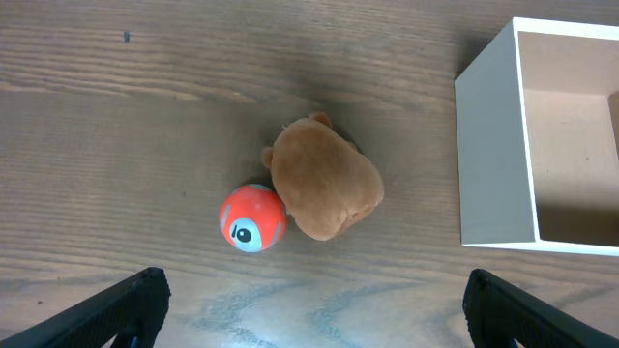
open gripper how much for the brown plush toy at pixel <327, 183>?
2.9 inches
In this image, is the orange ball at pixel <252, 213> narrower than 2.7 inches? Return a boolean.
True
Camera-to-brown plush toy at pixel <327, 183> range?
9.3 inches
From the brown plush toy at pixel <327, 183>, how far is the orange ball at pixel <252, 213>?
2.7 inches
